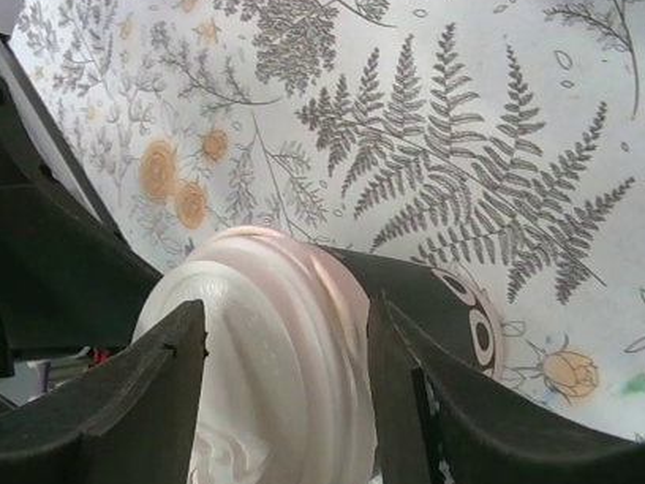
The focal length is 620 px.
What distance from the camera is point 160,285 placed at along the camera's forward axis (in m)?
0.18

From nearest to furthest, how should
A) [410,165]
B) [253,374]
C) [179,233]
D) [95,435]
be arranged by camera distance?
[95,435]
[253,374]
[410,165]
[179,233]

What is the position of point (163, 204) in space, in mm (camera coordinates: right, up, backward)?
(-99, 23, -382)

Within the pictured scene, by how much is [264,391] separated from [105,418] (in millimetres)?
71

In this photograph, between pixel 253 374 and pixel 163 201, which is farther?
pixel 163 201

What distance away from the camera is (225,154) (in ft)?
1.14

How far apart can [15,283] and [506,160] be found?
0.19 m

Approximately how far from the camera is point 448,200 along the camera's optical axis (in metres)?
0.26

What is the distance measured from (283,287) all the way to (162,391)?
55mm

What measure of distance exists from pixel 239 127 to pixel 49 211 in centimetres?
14.8

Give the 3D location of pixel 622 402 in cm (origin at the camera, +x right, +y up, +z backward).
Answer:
(10.1, -5.4, -21.4)

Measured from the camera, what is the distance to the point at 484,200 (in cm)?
24.7

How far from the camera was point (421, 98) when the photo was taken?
0.871 feet

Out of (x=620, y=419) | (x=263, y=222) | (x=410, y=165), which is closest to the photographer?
(x=620, y=419)

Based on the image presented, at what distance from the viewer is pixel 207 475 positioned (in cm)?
15.7

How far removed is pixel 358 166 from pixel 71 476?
237mm

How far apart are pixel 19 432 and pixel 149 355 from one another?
35mm

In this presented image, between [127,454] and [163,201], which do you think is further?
[163,201]

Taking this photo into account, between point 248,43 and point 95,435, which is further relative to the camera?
point 248,43

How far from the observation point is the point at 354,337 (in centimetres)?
14.7

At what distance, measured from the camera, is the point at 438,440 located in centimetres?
8.1

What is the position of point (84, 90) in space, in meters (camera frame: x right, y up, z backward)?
(-0.175, 0.111, -0.447)

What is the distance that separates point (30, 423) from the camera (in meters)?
0.08
